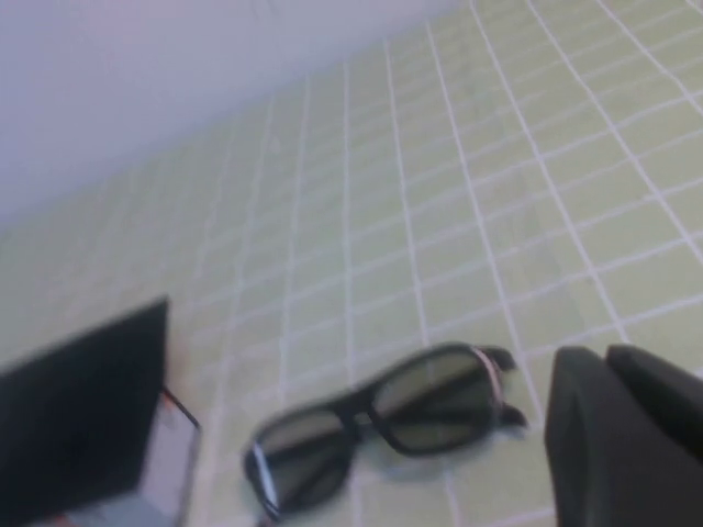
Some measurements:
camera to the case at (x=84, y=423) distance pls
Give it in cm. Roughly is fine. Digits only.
39
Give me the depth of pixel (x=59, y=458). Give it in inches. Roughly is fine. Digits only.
15
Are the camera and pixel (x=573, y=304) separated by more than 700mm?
Nope.
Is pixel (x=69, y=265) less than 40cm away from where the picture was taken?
Nope.
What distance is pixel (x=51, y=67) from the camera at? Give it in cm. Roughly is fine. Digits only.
76
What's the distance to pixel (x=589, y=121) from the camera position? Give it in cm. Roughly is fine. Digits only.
47
